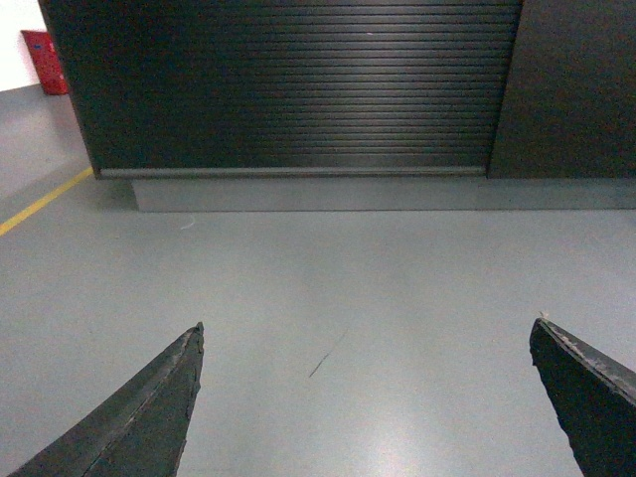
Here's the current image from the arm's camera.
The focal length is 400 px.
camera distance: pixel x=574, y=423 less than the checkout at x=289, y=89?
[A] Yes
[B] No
[A] Yes
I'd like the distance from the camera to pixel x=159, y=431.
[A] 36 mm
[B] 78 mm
[B] 78 mm
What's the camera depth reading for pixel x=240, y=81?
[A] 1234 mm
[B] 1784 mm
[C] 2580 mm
[A] 1234 mm
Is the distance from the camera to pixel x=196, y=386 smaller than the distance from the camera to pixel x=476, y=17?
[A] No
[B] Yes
[B] Yes
